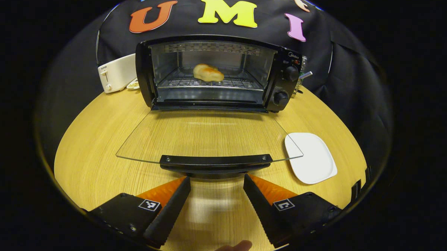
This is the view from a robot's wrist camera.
Depth check: which is nearer the camera, the empty white plate @ (310, 157) or the black electric oven @ (220, 73)? Return JSON. Answer: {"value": "empty white plate"}
Depth check: which is nearer the camera, the point at (153, 128) or the point at (247, 119)? Return JSON. Answer: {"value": "point at (153, 128)"}
Depth check: which is nearer the camera, the point at (173, 77) or the point at (236, 125)? Return JSON. Answer: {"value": "point at (236, 125)"}
Depth check: which is nearer the camera, the point at (136, 71) or the point at (161, 44)? Return JSON. Answer: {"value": "point at (161, 44)"}
What distance separates the point at (174, 209) from the camera, in mm? Return JSON. Answer: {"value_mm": 73}
